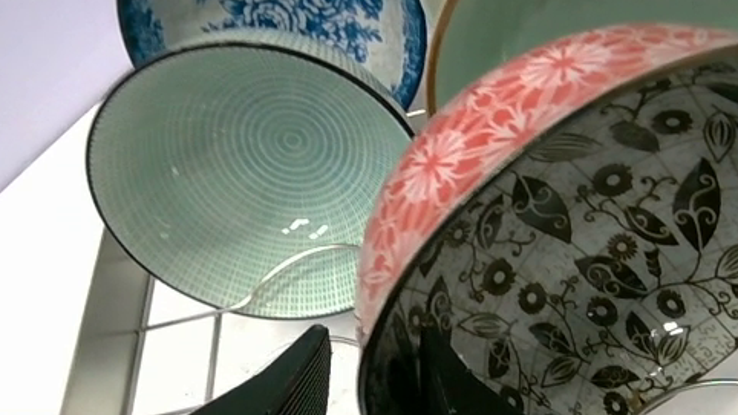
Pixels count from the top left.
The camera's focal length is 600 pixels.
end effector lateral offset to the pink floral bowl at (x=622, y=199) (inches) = 3 to the right
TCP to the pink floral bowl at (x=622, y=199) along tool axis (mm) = 42
